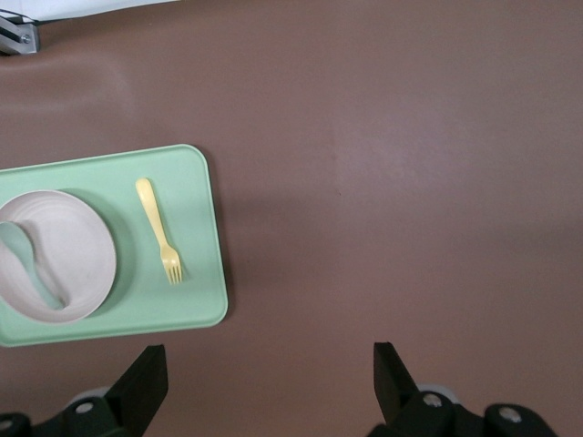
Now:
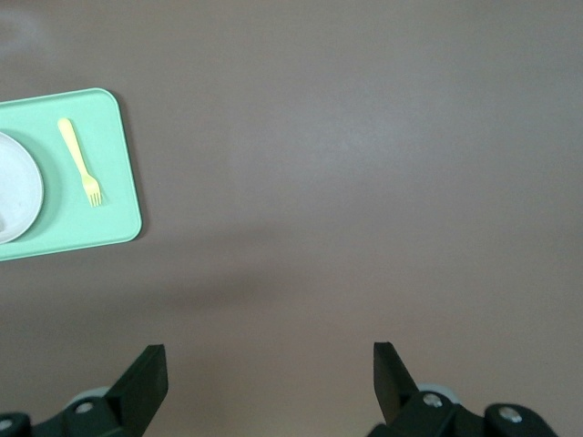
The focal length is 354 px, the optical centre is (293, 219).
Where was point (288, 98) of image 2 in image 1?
[413, 160]
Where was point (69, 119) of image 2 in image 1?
[149, 179]
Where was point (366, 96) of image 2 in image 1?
[513, 159]
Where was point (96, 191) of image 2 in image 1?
[175, 265]
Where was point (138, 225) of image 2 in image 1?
[224, 307]
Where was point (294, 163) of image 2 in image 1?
[418, 238]
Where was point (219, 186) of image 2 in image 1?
[323, 263]
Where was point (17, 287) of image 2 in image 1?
[81, 369]
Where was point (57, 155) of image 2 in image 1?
[133, 220]
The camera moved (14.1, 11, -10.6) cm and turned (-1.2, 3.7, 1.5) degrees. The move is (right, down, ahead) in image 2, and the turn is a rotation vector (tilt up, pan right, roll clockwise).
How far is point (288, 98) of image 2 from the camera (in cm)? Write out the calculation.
In image 1: (413, 160)
Lens distortion: small
Without the rotation = (413, 160) rotated by (1.2, -3.7, -1.5) degrees = (387, 151)
Shift in x = 387 − 288 = 99 px
Pixels from centre = 387 − 293 = 94 px
Depth = (focal length × move right − pixels from centre × move ahead) ÷ shift = (354 × 14.1 − 94 × (-10.6)) ÷ 99 = (4991.4 − (-996.4)) ÷ 99 = 5987.8 ÷ 99 = 60.5 cm
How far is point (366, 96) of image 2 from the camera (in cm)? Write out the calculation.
In image 1: (513, 159)
Lens distortion: small
Without the rotation = (513, 159) rotated by (1.2, -3.7, -1.5) degrees = (482, 148)
Shift in x = 482 − 366 = 116 px
Pixels from centre = 482 − 293 = 189 px
Depth = (focal length × move right − pixels from centre × move ahead) ÷ shift = (354 × 14.1 − 189 × (-10.6)) ÷ 116 = (4991.4 − (-2003.4)) ÷ 116 = 6994.8 ÷ 116 = 60.3 cm
